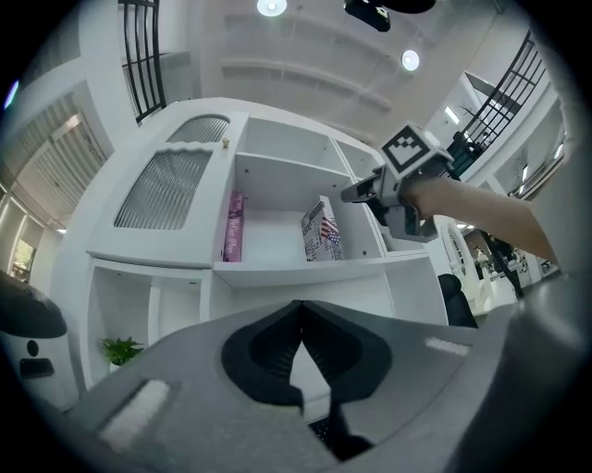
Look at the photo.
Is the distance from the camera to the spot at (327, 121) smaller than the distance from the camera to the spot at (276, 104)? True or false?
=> false
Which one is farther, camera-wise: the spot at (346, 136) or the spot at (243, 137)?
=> spot at (346, 136)
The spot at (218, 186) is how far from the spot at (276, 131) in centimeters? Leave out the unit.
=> 48
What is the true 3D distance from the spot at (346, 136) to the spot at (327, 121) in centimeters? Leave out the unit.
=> 319
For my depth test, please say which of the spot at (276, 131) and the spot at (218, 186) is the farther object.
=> spot at (276, 131)
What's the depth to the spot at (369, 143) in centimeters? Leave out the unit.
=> 407
